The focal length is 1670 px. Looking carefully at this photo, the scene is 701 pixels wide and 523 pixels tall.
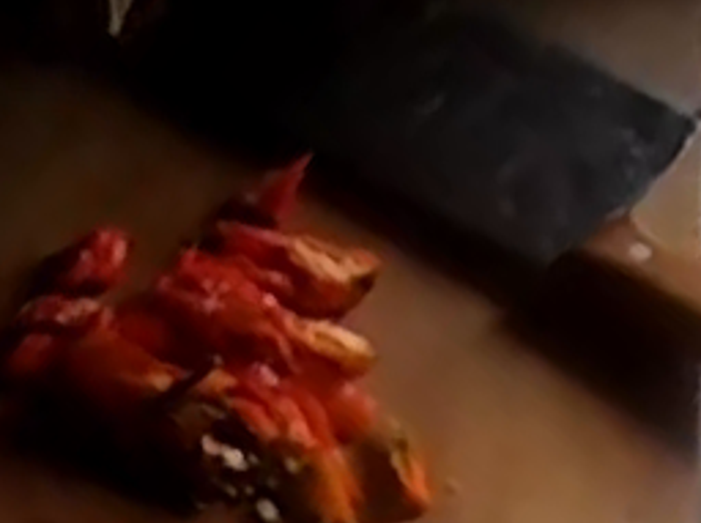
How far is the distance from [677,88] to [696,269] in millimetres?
96

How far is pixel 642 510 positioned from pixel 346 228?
12.9 cm

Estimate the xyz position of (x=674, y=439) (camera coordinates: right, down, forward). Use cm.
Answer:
(9.7, 5.3, 49.4)

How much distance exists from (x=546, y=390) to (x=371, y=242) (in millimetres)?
74

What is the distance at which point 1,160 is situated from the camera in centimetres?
55.2

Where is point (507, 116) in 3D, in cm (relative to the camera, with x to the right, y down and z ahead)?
(5.3, -4.9, 55.7)

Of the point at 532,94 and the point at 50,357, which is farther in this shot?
the point at 532,94

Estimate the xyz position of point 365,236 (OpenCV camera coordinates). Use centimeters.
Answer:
(0.5, -0.8, 52.7)

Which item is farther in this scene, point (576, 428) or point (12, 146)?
point (12, 146)

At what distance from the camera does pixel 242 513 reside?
480 millimetres

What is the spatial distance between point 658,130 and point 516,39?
62mm

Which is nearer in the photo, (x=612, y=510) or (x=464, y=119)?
(x=612, y=510)

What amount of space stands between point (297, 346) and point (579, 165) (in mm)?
114

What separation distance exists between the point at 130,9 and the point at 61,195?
7.6cm

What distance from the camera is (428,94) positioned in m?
0.57

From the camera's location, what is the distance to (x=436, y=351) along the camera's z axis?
50.5 cm

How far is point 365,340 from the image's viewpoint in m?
0.50

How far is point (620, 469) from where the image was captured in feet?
1.60

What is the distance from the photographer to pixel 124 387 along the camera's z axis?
49.0 centimetres

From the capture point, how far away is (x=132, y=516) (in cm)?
48.0

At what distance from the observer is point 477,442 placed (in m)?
0.49
